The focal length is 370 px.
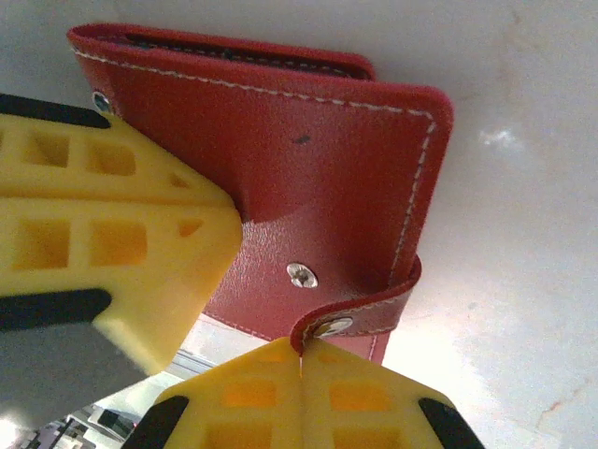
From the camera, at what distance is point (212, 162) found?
0.085 metres

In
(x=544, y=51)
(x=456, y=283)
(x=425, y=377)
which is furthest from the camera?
(x=425, y=377)

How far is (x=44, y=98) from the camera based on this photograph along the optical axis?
113 mm

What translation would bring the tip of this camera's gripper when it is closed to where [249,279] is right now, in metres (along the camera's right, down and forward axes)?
(-0.016, -0.017, 0.018)

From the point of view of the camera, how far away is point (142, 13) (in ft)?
0.266

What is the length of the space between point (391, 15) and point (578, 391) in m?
0.146

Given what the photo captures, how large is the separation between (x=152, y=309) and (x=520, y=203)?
0.083 meters

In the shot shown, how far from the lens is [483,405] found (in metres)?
0.165

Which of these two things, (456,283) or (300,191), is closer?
(300,191)

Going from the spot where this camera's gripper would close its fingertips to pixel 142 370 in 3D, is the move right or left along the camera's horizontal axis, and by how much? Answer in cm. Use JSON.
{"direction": "left", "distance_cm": 3.5}

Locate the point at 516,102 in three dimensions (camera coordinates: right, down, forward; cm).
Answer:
(4.1, -2.3, 6.9)

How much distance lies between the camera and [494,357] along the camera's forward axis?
0.134 m

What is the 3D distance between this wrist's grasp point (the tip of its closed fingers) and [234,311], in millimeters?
45

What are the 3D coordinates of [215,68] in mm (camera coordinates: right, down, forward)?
(-15, -29, 68)

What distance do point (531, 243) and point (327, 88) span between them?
67mm

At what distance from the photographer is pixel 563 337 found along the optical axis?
0.370 ft

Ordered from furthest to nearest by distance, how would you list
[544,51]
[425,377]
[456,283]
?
[425,377]
[456,283]
[544,51]

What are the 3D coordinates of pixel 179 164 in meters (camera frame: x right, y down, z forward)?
(-0.028, -0.015, 0.088)

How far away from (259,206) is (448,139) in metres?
0.044

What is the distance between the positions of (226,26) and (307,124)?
0.030 metres

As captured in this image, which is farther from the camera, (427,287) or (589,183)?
(427,287)

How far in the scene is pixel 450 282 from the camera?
11.2 centimetres

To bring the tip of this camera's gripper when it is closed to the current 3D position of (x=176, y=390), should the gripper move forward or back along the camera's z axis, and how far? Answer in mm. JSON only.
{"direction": "back", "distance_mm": 28}

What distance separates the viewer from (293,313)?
4.56 inches

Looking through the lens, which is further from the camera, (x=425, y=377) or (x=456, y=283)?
(x=425, y=377)

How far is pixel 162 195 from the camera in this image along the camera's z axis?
0.080 metres

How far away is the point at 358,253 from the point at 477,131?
1.42 inches
